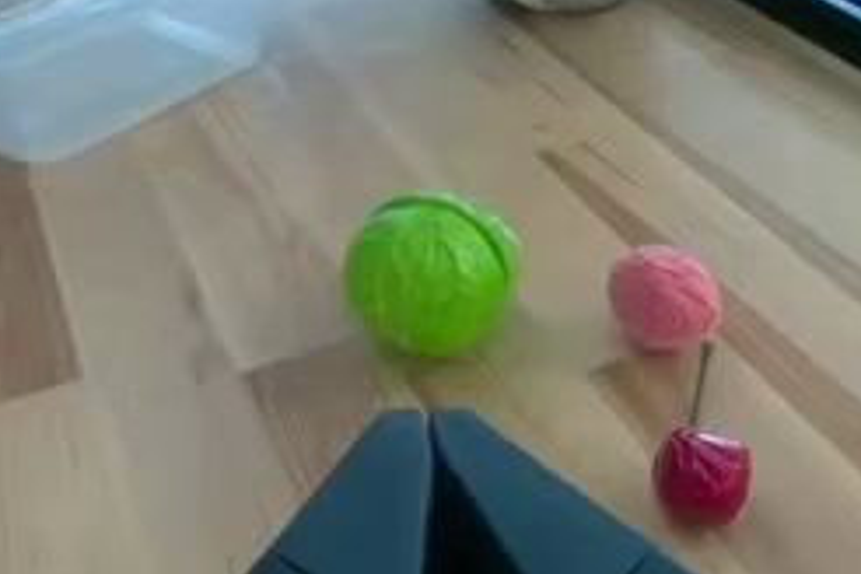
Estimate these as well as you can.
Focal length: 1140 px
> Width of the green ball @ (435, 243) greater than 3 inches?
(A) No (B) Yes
(A) No
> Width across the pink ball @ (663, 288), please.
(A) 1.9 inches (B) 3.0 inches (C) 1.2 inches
(C) 1.2 inches
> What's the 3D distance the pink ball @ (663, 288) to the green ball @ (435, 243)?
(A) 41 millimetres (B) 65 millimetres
(B) 65 millimetres
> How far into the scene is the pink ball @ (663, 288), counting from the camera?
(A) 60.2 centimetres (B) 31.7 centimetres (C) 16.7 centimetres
(B) 31.7 centimetres
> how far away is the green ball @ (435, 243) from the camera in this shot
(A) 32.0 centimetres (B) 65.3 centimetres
(A) 32.0 centimetres
